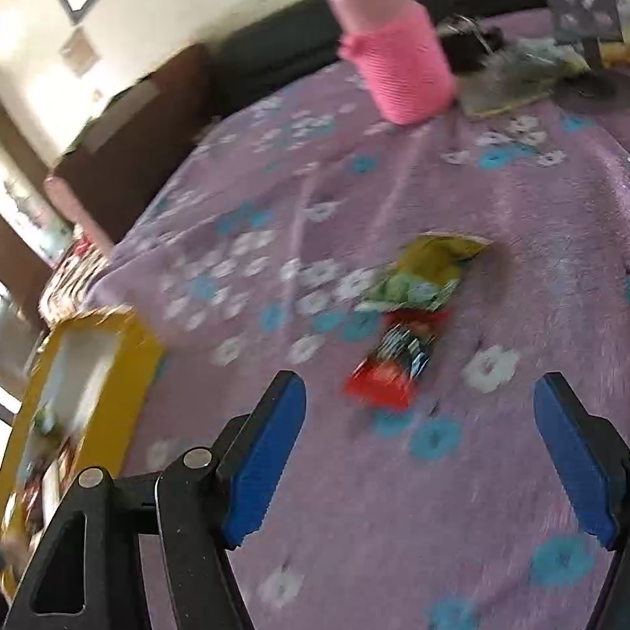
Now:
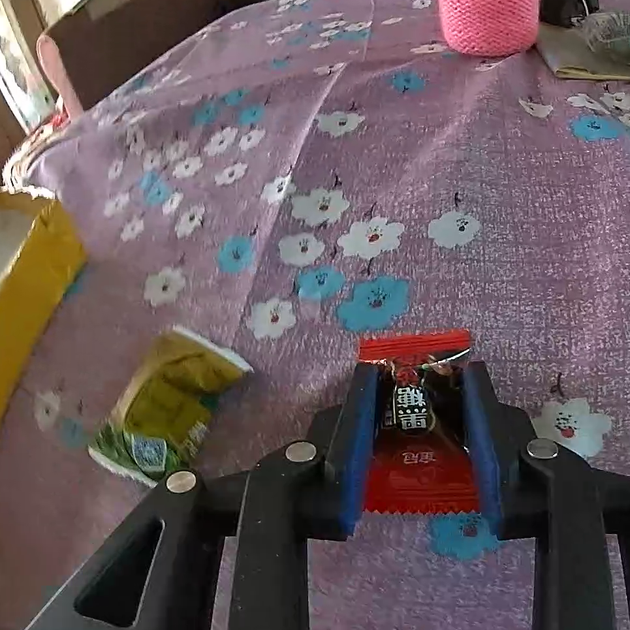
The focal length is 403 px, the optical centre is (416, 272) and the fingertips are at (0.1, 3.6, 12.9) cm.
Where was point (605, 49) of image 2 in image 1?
[503, 85]
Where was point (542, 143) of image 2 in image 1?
[458, 184]
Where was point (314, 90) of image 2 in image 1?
[298, 189]
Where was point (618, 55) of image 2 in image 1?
[516, 86]
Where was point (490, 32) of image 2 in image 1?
[415, 103]
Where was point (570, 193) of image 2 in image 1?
[479, 215]
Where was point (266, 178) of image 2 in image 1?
[280, 263]
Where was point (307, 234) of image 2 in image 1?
[314, 293]
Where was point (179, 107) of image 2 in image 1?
[204, 225]
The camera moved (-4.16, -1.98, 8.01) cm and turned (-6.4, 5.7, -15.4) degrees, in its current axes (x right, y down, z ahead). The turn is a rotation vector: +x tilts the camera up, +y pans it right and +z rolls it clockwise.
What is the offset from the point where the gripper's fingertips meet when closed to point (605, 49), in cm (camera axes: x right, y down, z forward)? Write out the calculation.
Match in image 1: (503, 85)
Lens distortion: too large to triangulate
Estimated depth: about 23.8 cm
Right of the camera: about 13.8 cm
Down from the camera: about -16.3 cm
Offset = (right, down, depth) - fingertips = (13.8, -16.3, 23.8) - (0.1, 3.6, 12.9) = (13.7, -19.9, 10.9) cm
Between the fingers? no
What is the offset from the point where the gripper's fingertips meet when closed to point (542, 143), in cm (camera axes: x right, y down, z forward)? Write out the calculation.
Match in image 1: (458, 184)
Lens distortion: too large to triangulate
Estimated depth: about 19.0 cm
Right of the camera: about 6.4 cm
Down from the camera: about -6.5 cm
Offset = (right, down, depth) - fingertips = (6.4, -6.5, 19.0) - (0.1, 3.6, 12.9) = (6.3, -10.1, 6.1) cm
Between the fingers? no
